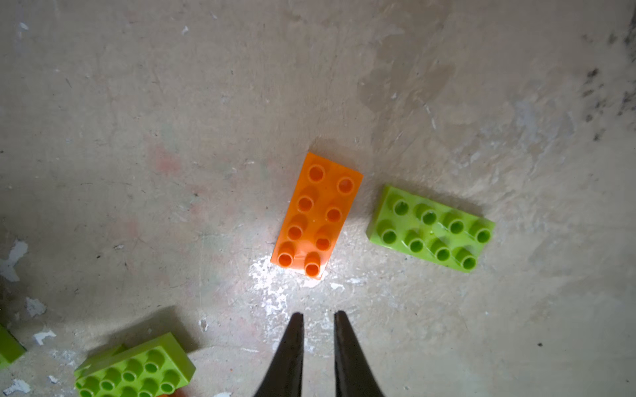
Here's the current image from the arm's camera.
If you tore the picture into two strips with a vertical tear separating the lime-green brick near x=430, y=228 from the orange brick near x=316, y=214, which strip would the orange brick near x=316, y=214 be on, the right or left strip?
Answer: left
Sorting the image centre and the lime-green brick near x=430, y=228 by x descending, which comes first, the object or the centre?
Answer: the object
